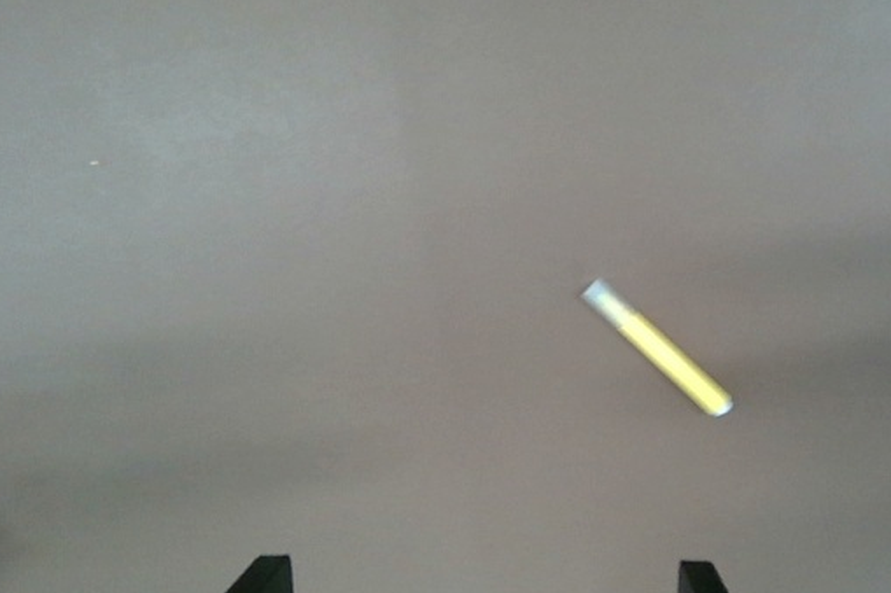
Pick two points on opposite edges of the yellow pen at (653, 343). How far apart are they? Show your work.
Physical span ~ 13.3 cm
Opposite edges: (591, 286), (726, 412)
Span in the image = sqrt((726 - 591)**2 + (412 - 286)**2) = 185 px
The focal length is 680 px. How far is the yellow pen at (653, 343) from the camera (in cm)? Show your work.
Distance from the camera = focal length * physical span / span in the image = 680 * 13.3 / 185 = 48.9 cm
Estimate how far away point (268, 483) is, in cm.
51.5
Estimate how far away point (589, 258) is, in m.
0.47
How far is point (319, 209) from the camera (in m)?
0.46
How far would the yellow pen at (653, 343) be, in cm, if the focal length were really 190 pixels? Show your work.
Distance from the camera = focal length * physical span / span in the image = 190 * 13.3 / 185 = 13.7 cm
